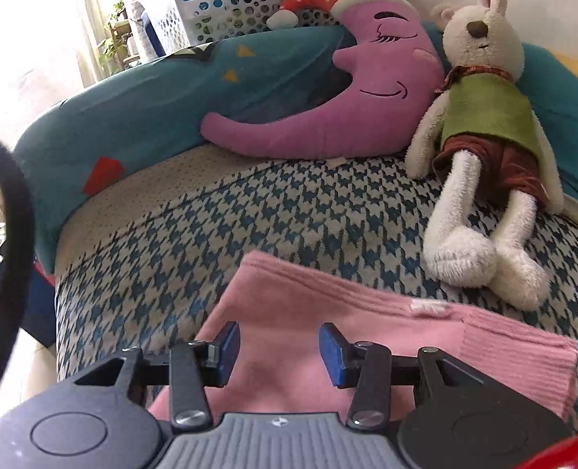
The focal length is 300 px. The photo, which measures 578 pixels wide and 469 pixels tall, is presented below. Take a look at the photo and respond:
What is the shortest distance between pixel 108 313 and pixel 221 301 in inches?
4.19

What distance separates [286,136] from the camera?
1.127 feet

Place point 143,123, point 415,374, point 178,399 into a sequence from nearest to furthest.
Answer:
1. point 178,399
2. point 415,374
3. point 143,123

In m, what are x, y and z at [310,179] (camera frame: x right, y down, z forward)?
(0.023, -0.059, 0.319)

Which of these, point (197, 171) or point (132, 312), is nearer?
point (132, 312)

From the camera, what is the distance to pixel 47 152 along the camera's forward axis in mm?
263

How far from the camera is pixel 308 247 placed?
0.770 ft

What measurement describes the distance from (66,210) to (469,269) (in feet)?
1.395

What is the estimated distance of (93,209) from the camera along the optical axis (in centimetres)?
31.2

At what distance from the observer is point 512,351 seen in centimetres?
11.1

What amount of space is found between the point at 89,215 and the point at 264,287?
0.871 ft

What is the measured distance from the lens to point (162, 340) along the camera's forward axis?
0.181m

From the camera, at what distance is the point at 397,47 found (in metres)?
0.306

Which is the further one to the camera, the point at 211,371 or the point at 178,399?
the point at 211,371

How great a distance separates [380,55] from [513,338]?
338 mm

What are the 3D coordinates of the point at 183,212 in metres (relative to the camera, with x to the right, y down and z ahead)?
(-0.108, -0.023, 0.296)

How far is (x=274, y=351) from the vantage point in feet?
0.522

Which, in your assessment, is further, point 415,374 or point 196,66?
point 196,66

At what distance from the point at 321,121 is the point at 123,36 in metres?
1.427

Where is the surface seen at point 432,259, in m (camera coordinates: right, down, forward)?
(0.104, 0.016, 0.201)

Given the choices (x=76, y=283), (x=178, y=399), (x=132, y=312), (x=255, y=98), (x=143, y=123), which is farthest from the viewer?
(x=255, y=98)

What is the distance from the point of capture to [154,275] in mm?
231

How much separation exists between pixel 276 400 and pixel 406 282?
128mm
